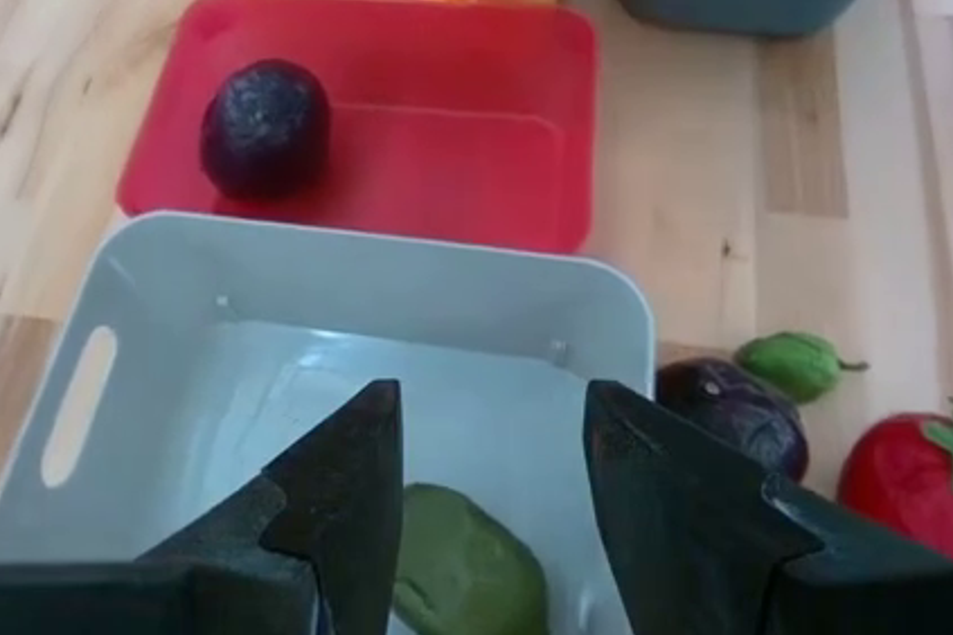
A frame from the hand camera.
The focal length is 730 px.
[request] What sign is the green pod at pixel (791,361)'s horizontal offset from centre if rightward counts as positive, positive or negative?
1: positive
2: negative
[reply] 1
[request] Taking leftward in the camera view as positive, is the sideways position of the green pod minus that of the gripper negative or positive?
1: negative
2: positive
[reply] 1
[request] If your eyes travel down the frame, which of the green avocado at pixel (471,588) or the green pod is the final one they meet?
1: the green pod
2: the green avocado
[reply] 2
